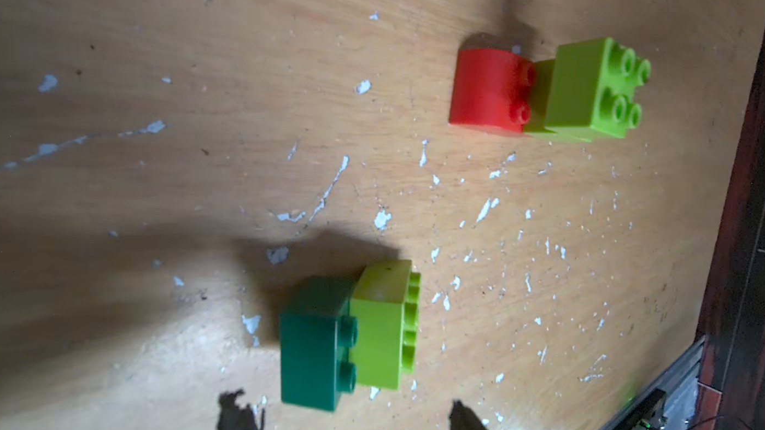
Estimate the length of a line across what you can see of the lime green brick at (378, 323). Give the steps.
Actual span ≈ 2.2 cm
Opposite edges: (358, 322), (417, 325)
Span in pixels = √((417 - 358)² + (325 - 322)²) = 59 px
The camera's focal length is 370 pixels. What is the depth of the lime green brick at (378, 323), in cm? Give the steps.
Distance from the camera = focal length × actual span / span in pixels = 370 × 2.2 / 59 = 13.8 cm
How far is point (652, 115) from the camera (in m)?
0.322
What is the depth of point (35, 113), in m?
0.094
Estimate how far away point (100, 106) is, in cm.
10.1
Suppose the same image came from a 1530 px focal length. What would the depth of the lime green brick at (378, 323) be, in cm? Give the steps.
Distance from the camera = focal length × actual span / span in pixels = 1530 × 2.2 / 59 = 57.1 cm
